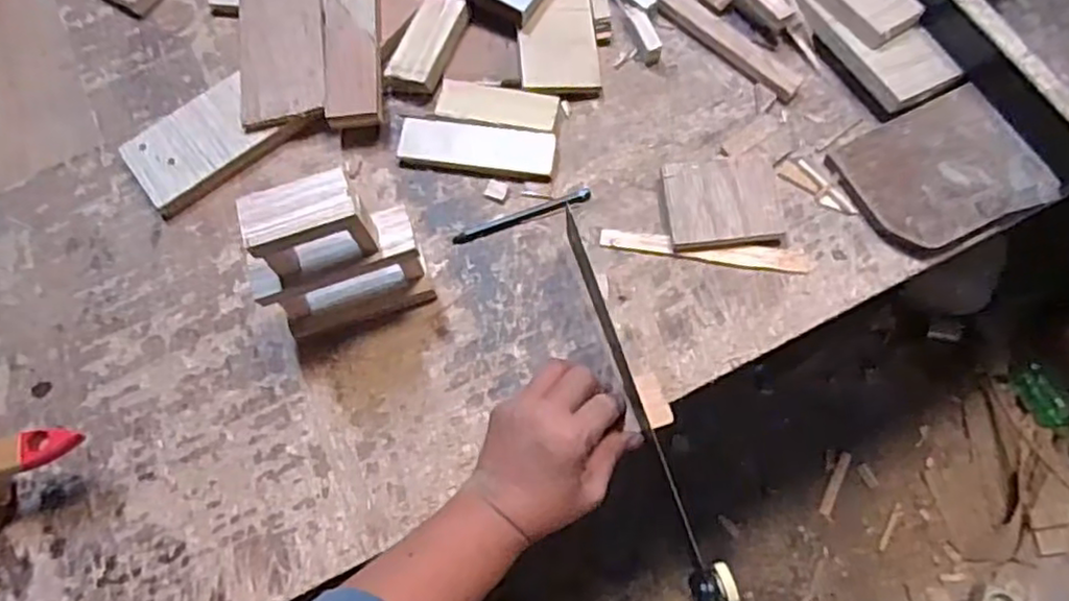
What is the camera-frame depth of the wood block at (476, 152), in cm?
57.1
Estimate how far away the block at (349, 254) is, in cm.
47.2
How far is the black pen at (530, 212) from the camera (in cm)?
55.2
